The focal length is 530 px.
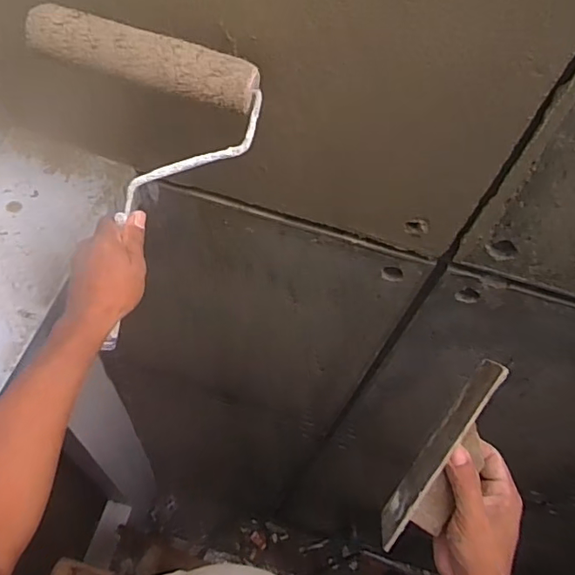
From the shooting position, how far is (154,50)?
50.3cm

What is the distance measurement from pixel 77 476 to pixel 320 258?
1.701 metres

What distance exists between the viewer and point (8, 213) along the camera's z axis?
66.7 centimetres

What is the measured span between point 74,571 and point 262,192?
3.420ft

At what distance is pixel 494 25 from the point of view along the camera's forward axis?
1.526ft

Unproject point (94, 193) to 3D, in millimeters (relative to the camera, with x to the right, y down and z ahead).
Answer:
(-258, -125, 705)

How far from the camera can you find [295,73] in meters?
0.550

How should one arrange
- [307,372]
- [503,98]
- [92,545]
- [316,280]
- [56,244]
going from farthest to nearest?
[92,545]
[307,372]
[316,280]
[56,244]
[503,98]

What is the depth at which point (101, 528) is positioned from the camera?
81.98 inches

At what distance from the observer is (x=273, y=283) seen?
900 millimetres

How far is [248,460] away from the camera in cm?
268.9

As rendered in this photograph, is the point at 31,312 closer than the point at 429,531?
No

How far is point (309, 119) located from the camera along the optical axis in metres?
0.597

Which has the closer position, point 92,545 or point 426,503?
point 426,503

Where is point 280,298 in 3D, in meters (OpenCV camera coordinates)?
(-0.012, 0.019, 0.931)

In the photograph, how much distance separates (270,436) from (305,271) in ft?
6.415

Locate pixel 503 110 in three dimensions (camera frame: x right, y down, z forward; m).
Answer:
(0.216, -0.177, 0.527)

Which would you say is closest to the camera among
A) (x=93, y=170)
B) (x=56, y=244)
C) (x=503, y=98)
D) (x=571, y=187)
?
(x=503, y=98)

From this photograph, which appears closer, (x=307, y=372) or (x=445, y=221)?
(x=445, y=221)

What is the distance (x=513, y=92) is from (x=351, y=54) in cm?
16.1

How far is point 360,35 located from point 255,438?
94.58 inches

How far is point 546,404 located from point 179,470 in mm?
1781

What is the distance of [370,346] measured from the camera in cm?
98.5
